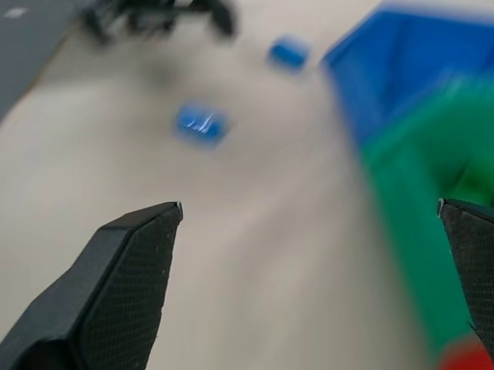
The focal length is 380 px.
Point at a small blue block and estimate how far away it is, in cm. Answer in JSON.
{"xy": [290, 52], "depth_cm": 35.3}
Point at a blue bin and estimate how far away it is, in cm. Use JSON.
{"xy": [403, 52], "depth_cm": 31.4}
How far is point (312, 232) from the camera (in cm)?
21.6
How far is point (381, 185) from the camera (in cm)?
21.2
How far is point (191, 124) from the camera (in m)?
0.260
